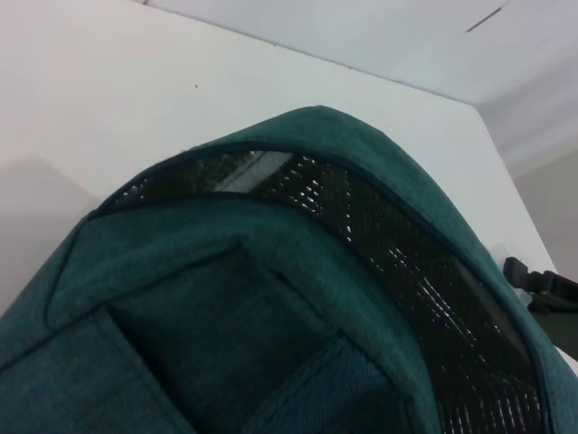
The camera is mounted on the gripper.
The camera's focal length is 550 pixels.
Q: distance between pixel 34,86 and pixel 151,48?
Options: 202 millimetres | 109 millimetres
109 millimetres
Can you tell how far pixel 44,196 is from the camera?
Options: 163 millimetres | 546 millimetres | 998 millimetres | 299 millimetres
299 millimetres
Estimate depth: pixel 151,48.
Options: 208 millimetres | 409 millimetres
409 millimetres
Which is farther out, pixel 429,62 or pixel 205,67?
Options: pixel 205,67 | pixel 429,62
pixel 429,62
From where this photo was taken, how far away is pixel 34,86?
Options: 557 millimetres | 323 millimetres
323 millimetres
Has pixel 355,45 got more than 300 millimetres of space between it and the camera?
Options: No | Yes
Yes
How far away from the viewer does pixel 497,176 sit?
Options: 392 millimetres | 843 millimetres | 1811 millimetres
843 millimetres
